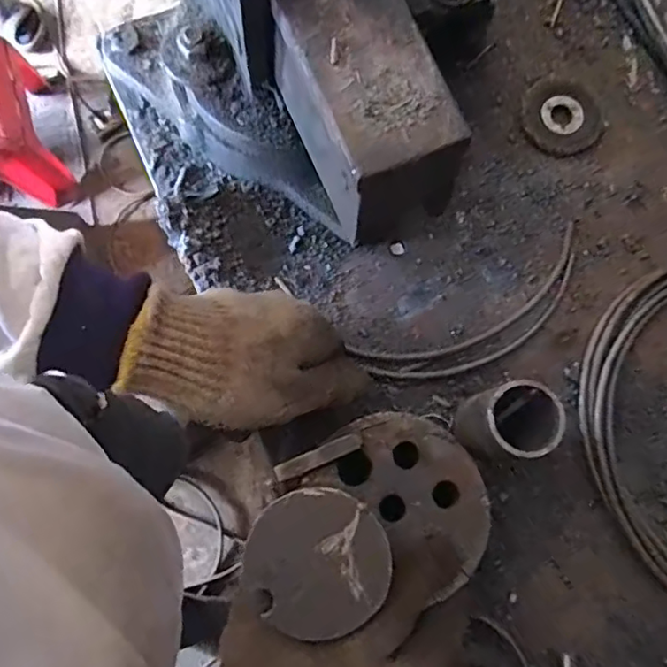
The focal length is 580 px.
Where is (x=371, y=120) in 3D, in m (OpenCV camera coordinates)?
(0.018, -0.103, 0.282)

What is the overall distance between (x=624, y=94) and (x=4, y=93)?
1.303m

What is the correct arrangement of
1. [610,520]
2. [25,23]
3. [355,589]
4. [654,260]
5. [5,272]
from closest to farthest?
[5,272], [355,589], [610,520], [654,260], [25,23]

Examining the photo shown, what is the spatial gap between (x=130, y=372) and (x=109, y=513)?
99 millimetres

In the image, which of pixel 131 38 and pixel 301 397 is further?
pixel 131 38

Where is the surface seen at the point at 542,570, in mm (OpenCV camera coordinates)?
(131, 148, 363)

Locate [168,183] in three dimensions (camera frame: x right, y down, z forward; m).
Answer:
(-0.114, -0.104, 0.403)

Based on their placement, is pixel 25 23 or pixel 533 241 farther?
pixel 25 23

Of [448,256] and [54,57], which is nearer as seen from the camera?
[448,256]

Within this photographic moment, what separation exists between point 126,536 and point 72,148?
4.271ft

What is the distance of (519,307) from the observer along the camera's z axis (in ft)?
1.309

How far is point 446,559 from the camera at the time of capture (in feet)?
1.002

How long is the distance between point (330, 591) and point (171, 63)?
0.322 metres

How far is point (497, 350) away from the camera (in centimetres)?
39.1

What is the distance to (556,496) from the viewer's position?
0.376 m

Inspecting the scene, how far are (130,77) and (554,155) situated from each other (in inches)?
12.18

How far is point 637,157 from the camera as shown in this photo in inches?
16.95

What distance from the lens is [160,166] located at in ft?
1.332

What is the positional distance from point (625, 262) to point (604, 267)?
0.016m

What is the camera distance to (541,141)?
1.408ft

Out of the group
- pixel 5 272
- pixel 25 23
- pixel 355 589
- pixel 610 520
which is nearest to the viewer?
pixel 5 272

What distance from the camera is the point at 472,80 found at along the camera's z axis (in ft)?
1.431

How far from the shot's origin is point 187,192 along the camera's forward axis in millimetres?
400
